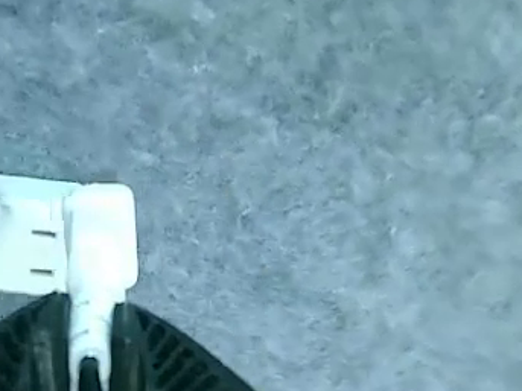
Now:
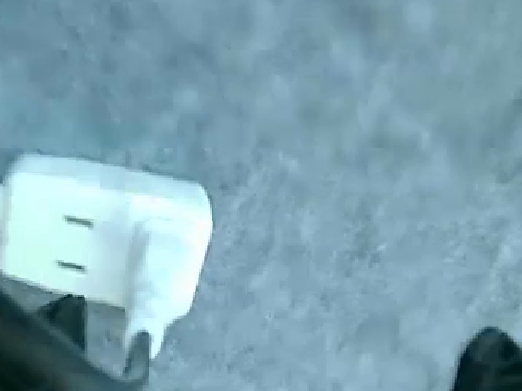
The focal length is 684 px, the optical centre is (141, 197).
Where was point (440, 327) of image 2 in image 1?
[326, 269]
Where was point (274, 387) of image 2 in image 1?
hidden
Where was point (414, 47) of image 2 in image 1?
[215, 38]
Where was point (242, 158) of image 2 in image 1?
[106, 162]
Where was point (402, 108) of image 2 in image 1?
[224, 90]
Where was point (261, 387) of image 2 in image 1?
hidden
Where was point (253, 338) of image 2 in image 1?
[167, 312]
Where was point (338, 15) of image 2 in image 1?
[144, 27]
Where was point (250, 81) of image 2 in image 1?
[91, 97]
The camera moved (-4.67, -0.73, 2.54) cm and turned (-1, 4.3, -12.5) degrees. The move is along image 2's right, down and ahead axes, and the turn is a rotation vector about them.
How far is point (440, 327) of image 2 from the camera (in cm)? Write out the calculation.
Same point in image 1: (326, 269)
Lens distortion: small
With the camera's turn undone = (326, 269) rotated by (1, -4.3, 12.5) degrees = (254, 288)
Disparity in x = 254 − 440 = -186 px
Pixels from centre = 254 − 141 = 113 px
Depth = (focal length × move right − pixels from centre × move ahead) / disparity = (684 × (-4.67) − 113 × 2.54) / (-186) = (-3194.28 − 287.02) / (-186) = -3481.3 / (-186) = 18.7 cm
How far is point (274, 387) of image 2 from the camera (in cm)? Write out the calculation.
Same point in image 1: hidden, so can't triangulate
Depth by eye ≈ 19.7 cm
